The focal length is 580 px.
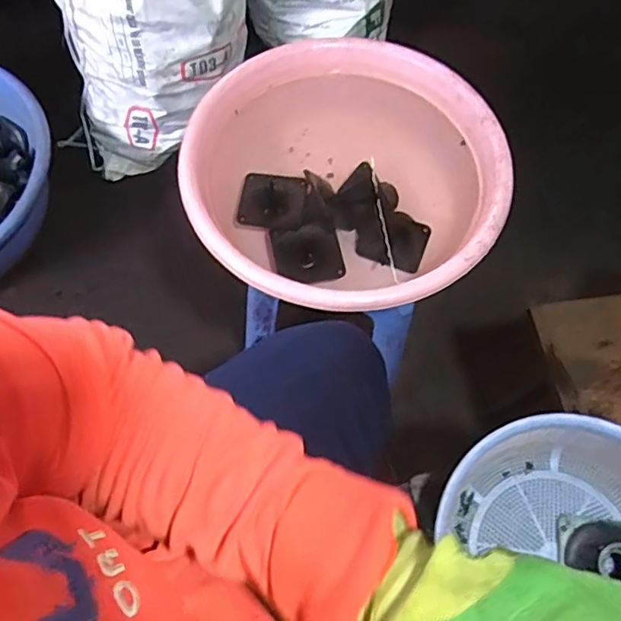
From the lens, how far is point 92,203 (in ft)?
4.632

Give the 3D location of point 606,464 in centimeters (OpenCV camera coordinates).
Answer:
(32.6, 17.0, 63.4)

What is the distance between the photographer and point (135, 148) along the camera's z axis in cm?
140.7

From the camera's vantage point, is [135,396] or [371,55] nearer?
[135,396]

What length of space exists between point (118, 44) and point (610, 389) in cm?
111.1

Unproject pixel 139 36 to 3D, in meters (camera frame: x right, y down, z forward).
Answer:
(-0.348, -0.557, 1.173)

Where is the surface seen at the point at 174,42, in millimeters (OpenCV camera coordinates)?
(-281, -554, 1192)

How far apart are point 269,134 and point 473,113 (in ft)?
0.976

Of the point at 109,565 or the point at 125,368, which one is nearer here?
the point at 109,565

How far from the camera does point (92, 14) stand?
1.169 meters

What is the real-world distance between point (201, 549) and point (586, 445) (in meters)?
0.500

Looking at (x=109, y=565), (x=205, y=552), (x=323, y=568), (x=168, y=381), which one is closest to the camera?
(x=109, y=565)

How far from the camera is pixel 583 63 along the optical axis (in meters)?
1.656

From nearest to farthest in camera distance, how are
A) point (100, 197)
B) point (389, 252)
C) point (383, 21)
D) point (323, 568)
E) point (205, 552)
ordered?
point (323, 568) → point (205, 552) → point (389, 252) → point (100, 197) → point (383, 21)

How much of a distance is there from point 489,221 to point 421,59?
295 mm

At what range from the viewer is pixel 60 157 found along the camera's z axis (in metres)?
1.474

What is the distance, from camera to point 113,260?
113.7 centimetres

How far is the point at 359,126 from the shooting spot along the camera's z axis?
86.5cm

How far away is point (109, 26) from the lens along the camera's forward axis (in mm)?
1156

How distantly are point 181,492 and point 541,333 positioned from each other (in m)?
0.642

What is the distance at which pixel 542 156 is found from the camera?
1736mm

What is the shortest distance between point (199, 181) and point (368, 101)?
0.283 meters
